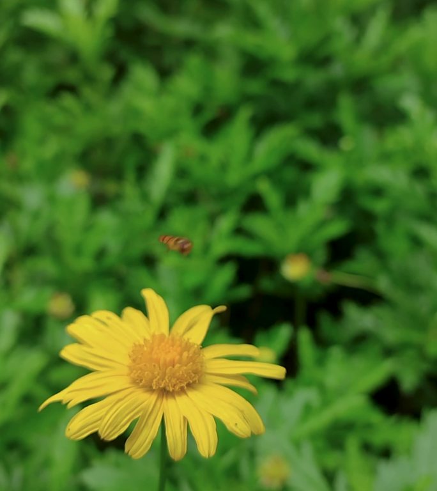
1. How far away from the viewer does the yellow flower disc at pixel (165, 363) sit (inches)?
It's about 8.2 in away.
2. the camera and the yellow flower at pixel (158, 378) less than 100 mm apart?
No.
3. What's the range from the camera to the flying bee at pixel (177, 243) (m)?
It's about 0.218 m away.
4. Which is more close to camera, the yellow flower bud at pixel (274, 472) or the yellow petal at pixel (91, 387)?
The yellow petal, it seems.
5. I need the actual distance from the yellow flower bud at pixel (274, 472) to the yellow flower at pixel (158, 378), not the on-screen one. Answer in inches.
Estimated: 3.8 in.
